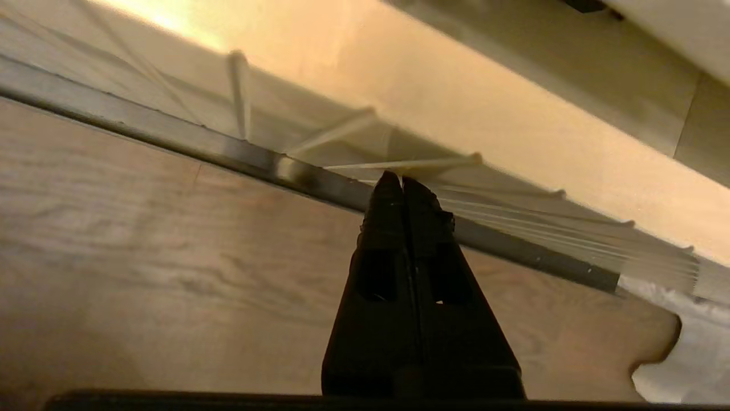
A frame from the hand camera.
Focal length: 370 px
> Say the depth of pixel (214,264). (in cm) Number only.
45.0
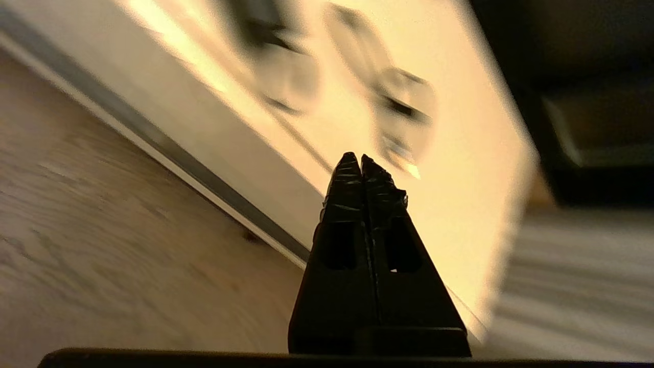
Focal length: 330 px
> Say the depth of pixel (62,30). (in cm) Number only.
23.6
